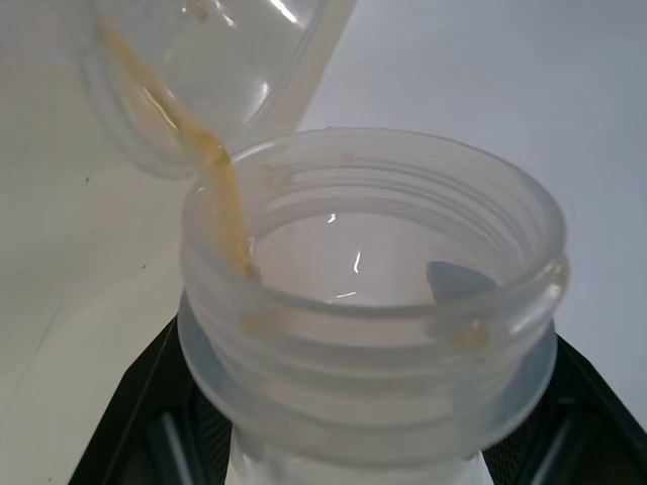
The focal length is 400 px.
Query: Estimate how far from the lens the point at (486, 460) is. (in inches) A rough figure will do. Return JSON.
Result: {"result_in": 3}
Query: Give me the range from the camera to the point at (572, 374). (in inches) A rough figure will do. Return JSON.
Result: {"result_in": 3}
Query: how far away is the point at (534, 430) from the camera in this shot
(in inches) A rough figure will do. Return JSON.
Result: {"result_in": 3}
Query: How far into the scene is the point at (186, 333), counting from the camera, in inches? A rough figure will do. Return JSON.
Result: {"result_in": 3}
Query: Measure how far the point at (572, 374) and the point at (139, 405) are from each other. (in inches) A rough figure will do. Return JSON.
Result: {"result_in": 3}
